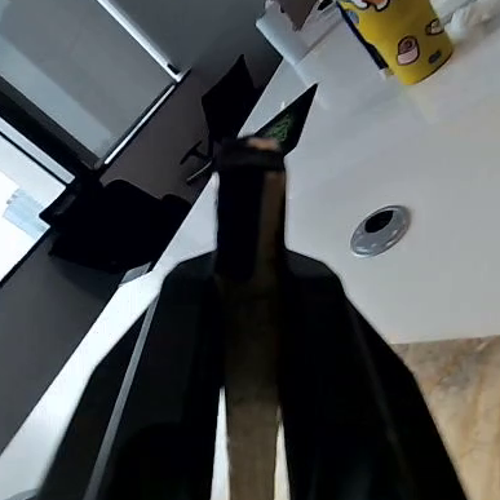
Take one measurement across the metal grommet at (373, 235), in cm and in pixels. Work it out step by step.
True span ≈ 5.8 cm
Edge pixels: (352, 250), (409, 212)
Span in the image = √((409 − 352)² + (250 − 212)²) = 69 px
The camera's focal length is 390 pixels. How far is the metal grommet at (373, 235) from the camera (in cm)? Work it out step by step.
Distance from the camera = focal length × true span / span in the image = 390 × 5.8 / 69 = 32.8 cm
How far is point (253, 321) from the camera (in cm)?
7.9
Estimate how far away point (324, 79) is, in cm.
86.5
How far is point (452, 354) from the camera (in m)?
0.202
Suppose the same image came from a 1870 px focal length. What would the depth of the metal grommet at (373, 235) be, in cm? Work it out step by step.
Distance from the camera = focal length × true span / span in the image = 1870 × 5.8 / 69 = 157.2 cm
